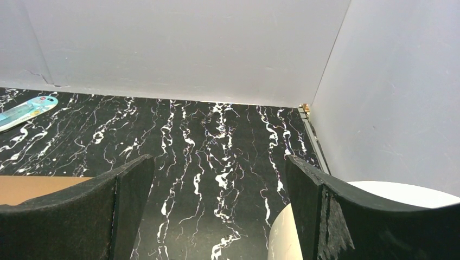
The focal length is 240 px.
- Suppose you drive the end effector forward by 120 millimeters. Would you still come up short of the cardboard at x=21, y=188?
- no
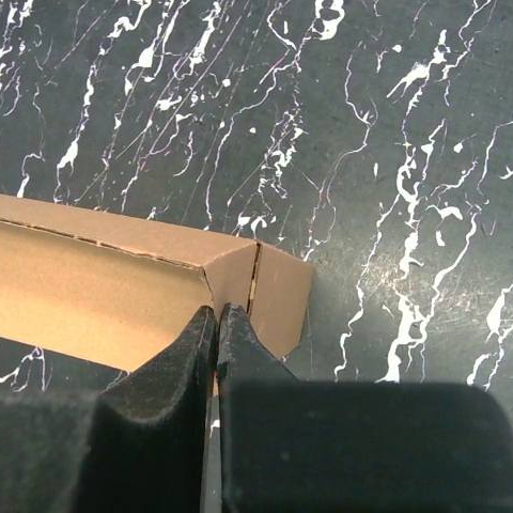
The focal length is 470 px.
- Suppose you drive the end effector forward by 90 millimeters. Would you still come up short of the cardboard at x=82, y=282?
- no
